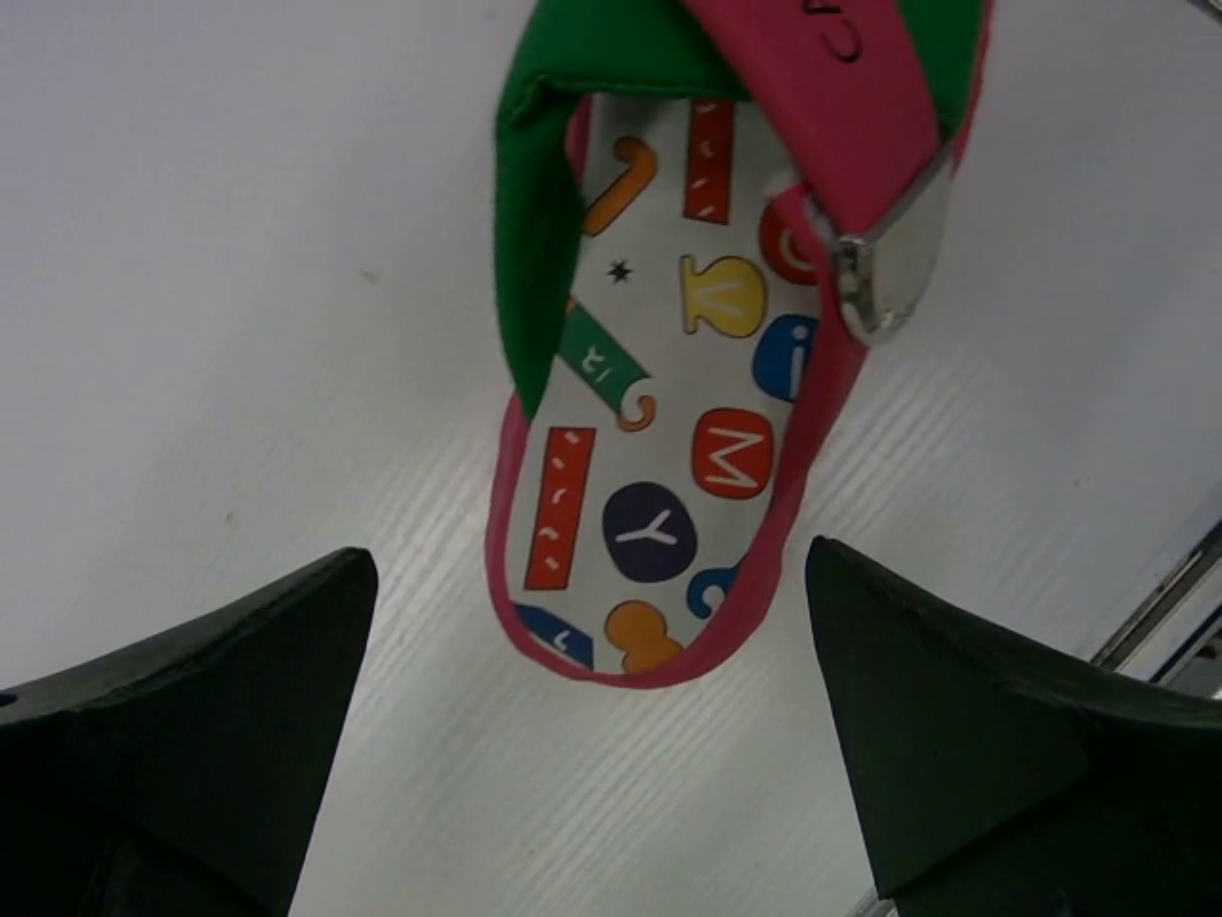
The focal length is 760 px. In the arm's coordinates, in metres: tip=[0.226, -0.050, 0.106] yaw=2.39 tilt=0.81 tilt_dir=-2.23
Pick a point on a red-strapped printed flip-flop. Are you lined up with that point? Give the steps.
Red-strapped printed flip-flop: pixel (697, 297)
Going straight down, the gripper lands at: (611, 527)
Offset right in the image ~ 0.022 m
Offset up in the image ~ 0.058 m
Image right, in the arm's axes = (cos(yaw), sin(yaw)) = (cos(2.39), sin(2.39)) = (-0.731, 0.683)
Image up, in the arm's axes = (-sin(yaw), cos(yaw)) = (-0.683, -0.731)
Move = offset right * image right + offset up * image up = 0.022 * (-0.731, 0.683) + 0.058 * (-0.683, -0.731) = (-0.056, -0.027) m
Goal = tip + move = (0.226, -0.050) + (-0.056, -0.027) = (0.170, -0.077) m
Length of the move = sqrt((-0.056)**2 + (-0.027)**2) = 0.062 m
Lined up (within 0.02 m)? 0.062 >= 0.02, so no
